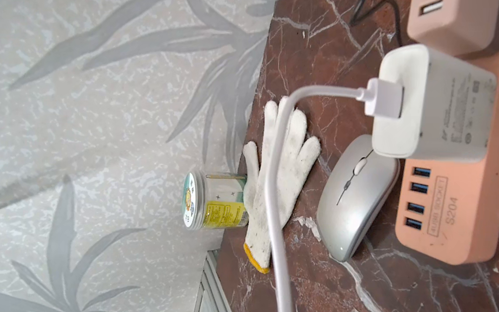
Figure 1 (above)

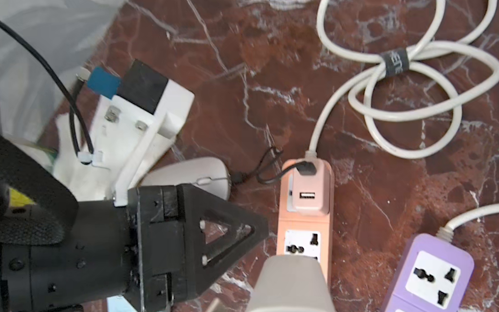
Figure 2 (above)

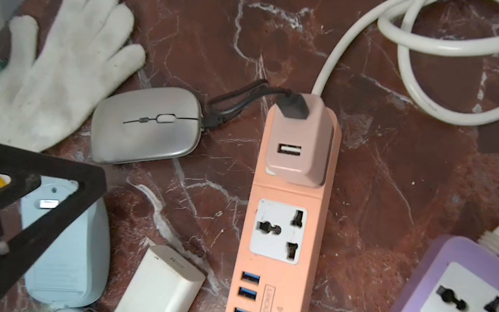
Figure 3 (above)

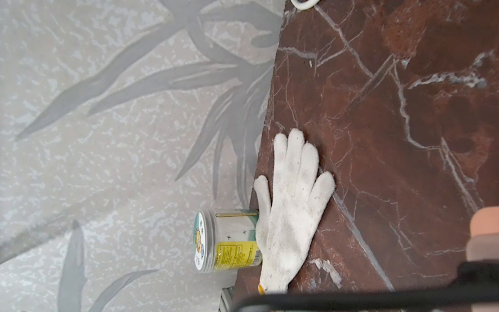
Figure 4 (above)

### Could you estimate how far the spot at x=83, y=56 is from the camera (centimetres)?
The camera is 41.6 centimeters from the spot at x=83, y=56.

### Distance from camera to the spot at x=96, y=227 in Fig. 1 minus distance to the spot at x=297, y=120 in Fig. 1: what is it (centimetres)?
My estimate is 17.6 centimeters.

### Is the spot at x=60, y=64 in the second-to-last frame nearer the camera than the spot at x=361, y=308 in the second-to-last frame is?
no

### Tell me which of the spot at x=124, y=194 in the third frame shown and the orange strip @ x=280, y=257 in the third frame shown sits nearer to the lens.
Looks like the orange strip @ x=280, y=257 in the third frame shown.

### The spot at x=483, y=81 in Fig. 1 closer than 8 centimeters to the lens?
no

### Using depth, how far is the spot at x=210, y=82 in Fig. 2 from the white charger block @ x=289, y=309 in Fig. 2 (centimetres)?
They're about 34.5 centimeters apart.

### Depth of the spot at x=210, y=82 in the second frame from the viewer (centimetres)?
The depth is 39.0 centimeters.

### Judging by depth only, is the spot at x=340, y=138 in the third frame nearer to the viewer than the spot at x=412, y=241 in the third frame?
no

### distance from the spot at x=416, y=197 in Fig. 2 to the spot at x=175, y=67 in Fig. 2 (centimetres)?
I get 32.2 centimeters.

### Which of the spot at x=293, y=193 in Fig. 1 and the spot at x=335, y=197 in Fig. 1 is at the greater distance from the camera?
The more distant is the spot at x=293, y=193 in Fig. 1.

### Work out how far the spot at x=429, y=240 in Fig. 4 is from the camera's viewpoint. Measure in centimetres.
19.1 centimeters.

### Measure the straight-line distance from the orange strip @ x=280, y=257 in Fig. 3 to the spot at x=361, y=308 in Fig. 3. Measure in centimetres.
Just about 6.6 centimeters.

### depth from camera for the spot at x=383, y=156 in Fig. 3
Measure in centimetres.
About 20.6 centimeters from the camera.

